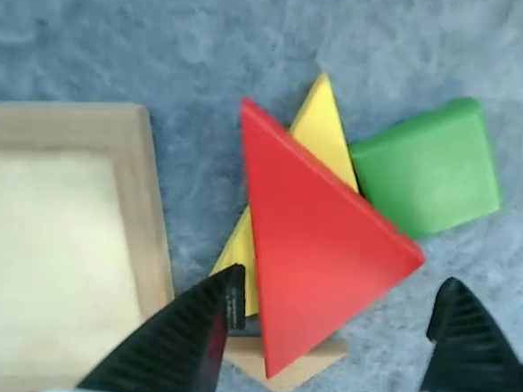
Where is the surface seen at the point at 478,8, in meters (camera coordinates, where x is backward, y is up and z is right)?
(-0.099, 0.046, 0.053)

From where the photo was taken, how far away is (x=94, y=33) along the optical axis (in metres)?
0.11

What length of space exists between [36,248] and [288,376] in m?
0.10

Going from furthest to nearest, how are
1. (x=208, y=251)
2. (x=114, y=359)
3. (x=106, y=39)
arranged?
(x=208, y=251) > (x=106, y=39) > (x=114, y=359)

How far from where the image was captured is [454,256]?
130 millimetres

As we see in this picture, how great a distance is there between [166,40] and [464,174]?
0.286 feet

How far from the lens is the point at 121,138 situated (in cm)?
10.9

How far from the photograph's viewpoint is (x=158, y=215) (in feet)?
0.40

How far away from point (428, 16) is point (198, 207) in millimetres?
83

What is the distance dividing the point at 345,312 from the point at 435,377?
3.7cm

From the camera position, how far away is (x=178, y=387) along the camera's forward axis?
7.9 centimetres

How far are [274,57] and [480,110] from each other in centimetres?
5.5

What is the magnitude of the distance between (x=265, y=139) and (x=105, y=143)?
0.04 m

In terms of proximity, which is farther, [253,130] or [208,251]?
[208,251]

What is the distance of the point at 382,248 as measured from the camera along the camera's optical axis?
10.4cm

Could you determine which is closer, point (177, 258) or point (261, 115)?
point (261, 115)

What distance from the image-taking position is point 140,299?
0.436 ft

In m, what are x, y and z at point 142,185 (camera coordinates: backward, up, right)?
(-0.114, 0.003, -0.033)

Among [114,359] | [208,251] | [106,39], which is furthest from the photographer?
[208,251]

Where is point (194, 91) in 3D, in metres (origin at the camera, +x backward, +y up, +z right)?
(-0.111, 0.029, -0.018)

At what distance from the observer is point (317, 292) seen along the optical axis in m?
0.11

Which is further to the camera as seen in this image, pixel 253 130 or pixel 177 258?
pixel 177 258

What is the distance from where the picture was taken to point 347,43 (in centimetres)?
10.4
